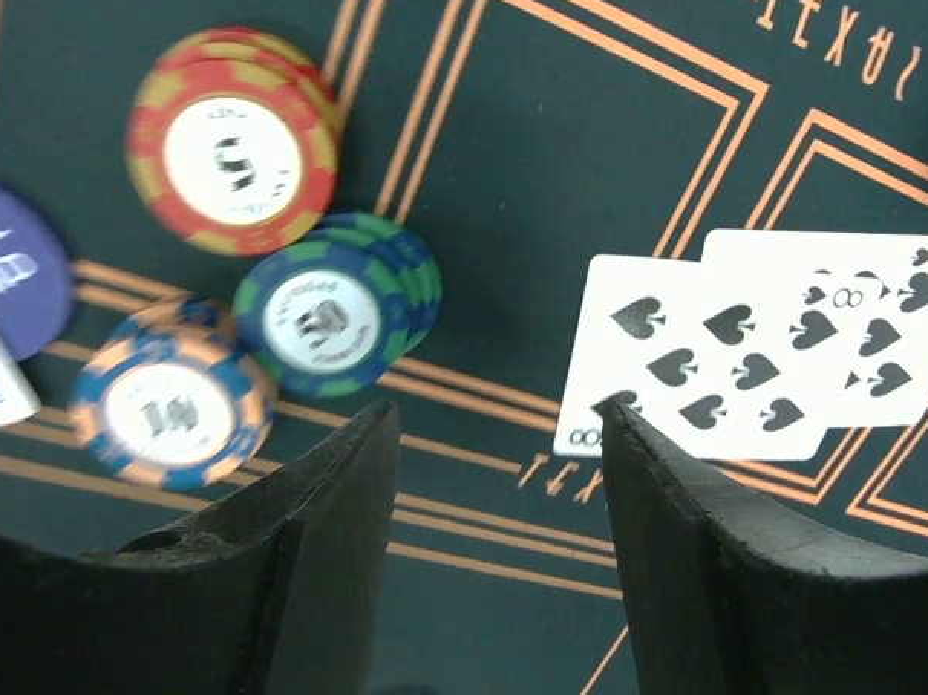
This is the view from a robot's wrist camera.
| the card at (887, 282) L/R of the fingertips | Right |
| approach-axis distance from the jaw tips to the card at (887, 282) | 5.9 cm |
